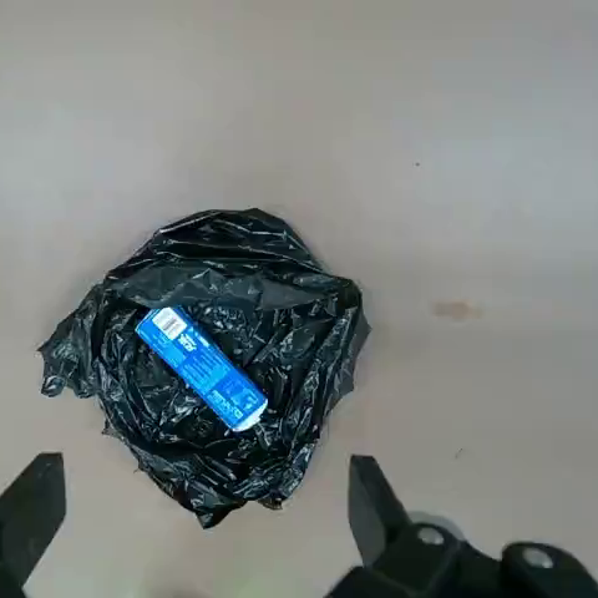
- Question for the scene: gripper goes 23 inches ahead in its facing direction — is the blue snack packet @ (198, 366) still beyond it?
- nope
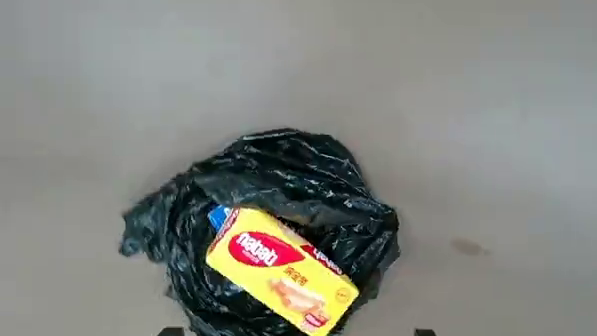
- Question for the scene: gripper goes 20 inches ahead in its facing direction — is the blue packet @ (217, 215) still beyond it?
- nope
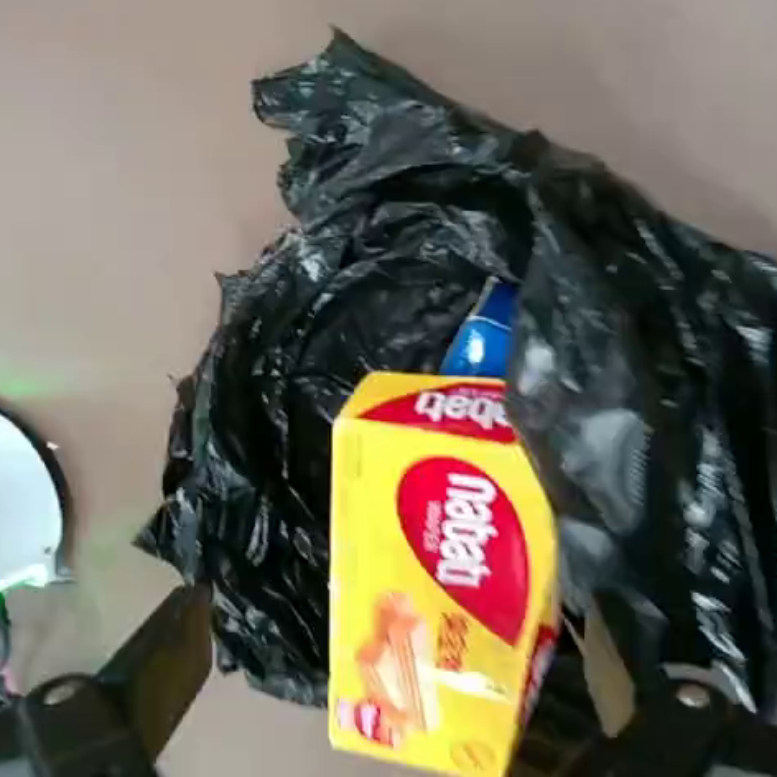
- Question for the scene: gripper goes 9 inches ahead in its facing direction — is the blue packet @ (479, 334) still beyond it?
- nope
